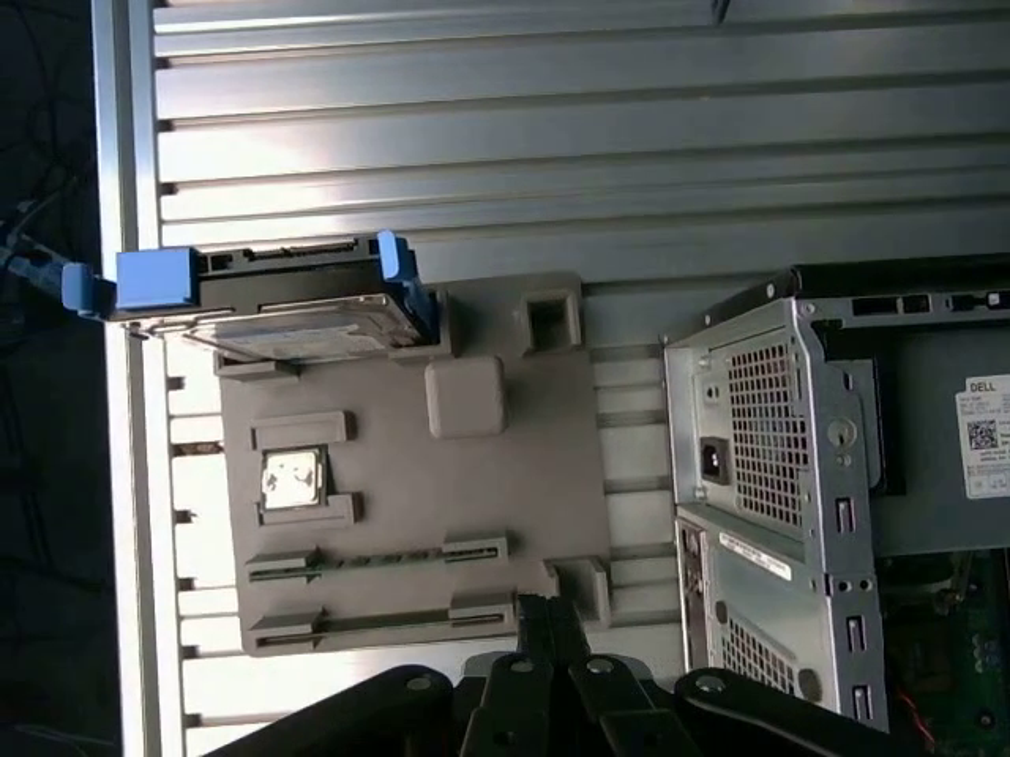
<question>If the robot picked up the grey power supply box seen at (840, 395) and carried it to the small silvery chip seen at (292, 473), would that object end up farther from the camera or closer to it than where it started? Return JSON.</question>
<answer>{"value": "farther"}</answer>
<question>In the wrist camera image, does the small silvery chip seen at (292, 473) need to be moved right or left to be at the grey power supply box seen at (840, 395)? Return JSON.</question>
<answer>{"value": "right"}</answer>
